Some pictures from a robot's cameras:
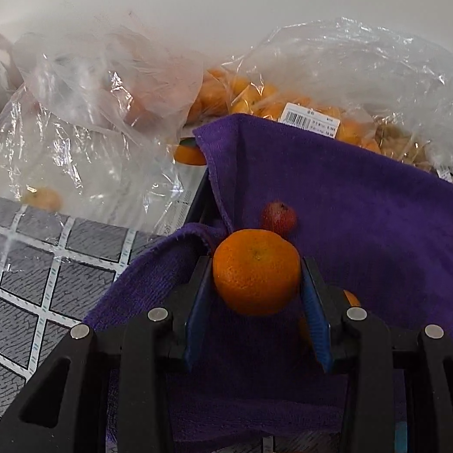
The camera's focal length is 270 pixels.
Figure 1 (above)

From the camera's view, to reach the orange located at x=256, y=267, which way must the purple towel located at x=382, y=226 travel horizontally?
left
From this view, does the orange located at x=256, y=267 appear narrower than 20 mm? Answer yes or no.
No
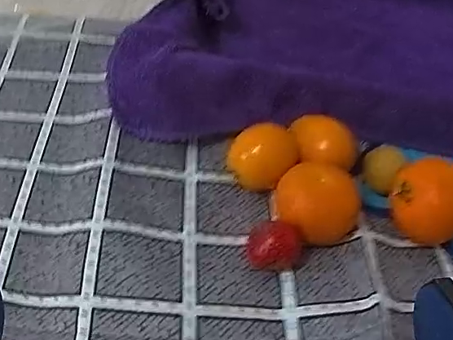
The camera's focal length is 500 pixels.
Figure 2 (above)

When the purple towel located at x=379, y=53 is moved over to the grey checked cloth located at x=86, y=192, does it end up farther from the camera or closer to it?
closer
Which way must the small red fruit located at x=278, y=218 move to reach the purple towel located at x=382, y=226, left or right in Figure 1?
right
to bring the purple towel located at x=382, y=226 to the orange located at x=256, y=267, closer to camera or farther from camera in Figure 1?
closer
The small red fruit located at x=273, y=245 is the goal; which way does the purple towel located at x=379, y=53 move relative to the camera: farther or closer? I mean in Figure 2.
closer
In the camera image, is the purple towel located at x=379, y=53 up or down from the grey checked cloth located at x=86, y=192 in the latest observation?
up
